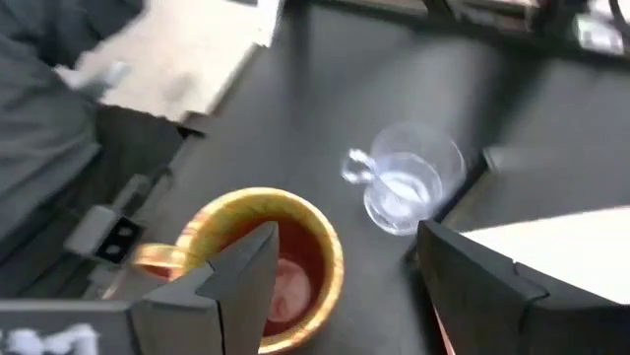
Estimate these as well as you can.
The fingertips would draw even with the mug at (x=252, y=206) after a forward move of 0.100 m.
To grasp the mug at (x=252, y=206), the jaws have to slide left.
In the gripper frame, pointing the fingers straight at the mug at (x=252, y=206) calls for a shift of 0.054 m to the left and 0.037 m down.
